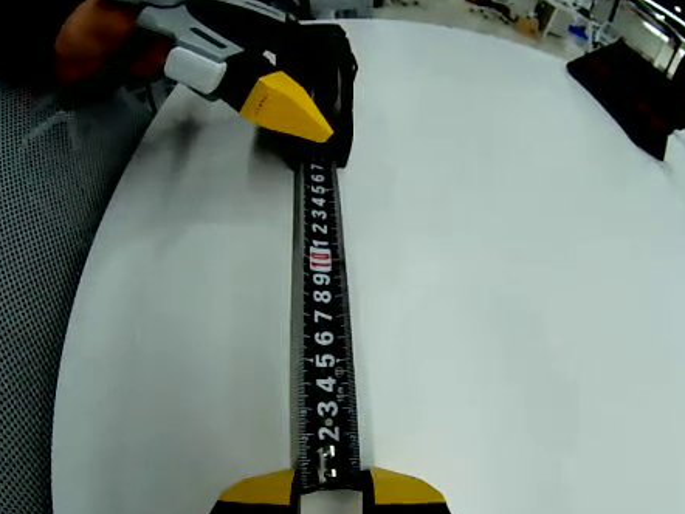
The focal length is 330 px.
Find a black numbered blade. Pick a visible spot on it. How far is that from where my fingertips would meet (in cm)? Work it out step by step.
Where the fingertips would meet: pixel (339, 455), depth ~ 12.5 cm
Black numbered blade: pixel (326, 378), depth ~ 12.0 cm
Ahead = object depth - fingertip depth = 12.0 - 12.5 = -0.5 cm
Right of the fingertips ~ -0.5 cm
Down from the fingertips ~ -3.5 cm
Distance = sqrt(ahead**2 + right**2 + down**2) = sqrt((-0.5)**2 + (-0.5)**2 + (-3.5)**2) = 3.6 cm
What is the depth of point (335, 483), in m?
0.102
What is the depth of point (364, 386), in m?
0.145
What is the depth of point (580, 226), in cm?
18.4
